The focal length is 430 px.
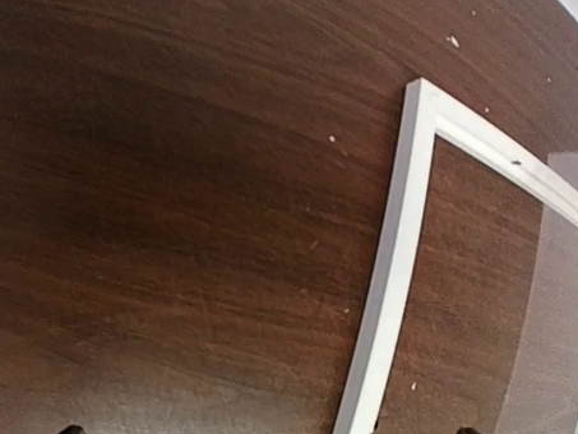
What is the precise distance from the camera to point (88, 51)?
0.569 ft

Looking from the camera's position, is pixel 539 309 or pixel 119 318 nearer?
pixel 119 318

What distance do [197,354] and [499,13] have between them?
35.4cm

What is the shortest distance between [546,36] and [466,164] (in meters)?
0.217

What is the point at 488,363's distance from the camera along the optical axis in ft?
0.888

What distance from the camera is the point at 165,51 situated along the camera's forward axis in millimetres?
190

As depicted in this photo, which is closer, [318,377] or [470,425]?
[318,377]

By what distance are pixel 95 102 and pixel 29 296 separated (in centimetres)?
8.9

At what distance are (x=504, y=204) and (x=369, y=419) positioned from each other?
182mm

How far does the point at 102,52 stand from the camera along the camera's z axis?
176 mm

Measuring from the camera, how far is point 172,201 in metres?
0.186

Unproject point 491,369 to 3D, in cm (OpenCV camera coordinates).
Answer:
(14.7, 10.7, 27.3)

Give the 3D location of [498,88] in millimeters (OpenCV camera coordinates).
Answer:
(163, -101, 300)

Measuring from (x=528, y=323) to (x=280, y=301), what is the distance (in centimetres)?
21.8

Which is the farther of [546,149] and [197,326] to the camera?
[546,149]

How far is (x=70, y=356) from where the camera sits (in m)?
0.160

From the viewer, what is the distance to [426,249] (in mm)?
249

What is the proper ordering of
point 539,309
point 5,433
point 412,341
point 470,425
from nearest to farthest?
1. point 5,433
2. point 412,341
3. point 470,425
4. point 539,309

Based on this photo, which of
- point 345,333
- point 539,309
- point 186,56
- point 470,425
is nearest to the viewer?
point 186,56

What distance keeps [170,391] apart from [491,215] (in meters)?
0.236

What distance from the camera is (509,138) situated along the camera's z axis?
301mm

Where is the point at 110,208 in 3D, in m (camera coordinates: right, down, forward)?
(-0.077, -0.004, 0.174)

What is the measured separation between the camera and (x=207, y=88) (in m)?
0.198
